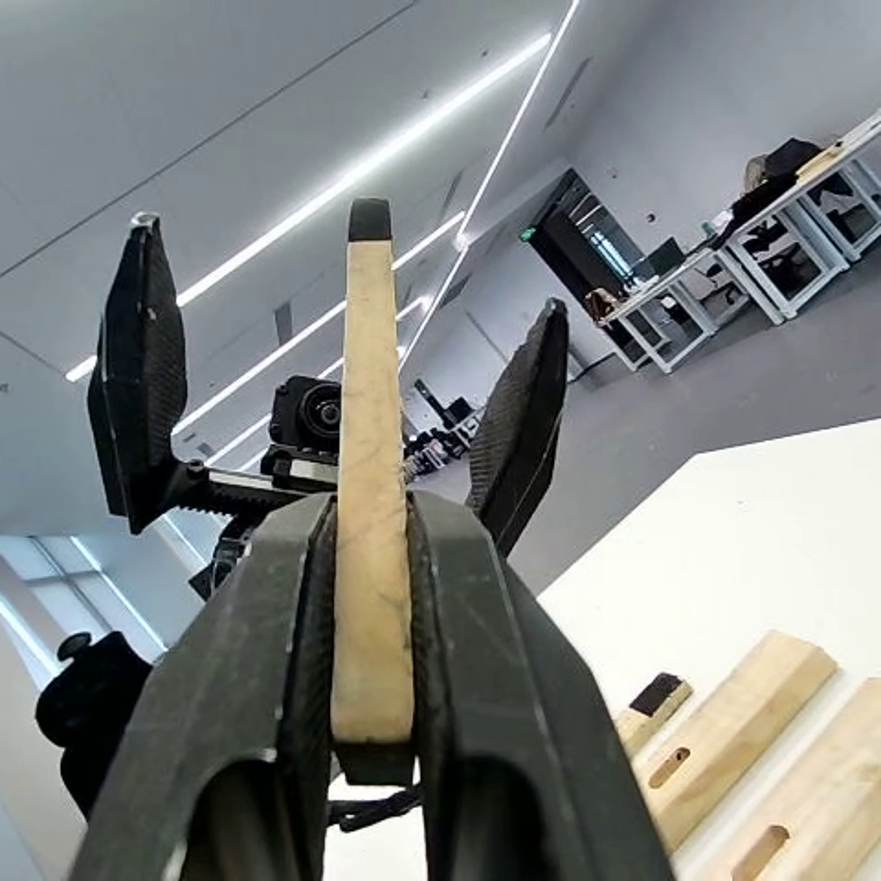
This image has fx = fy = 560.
Q1. The bar width? Give it in inches.
A1. 0.4 inches

Q2. Estimate the distance from the camera to the bar. Give it in inches.
A2. 4.1 inches

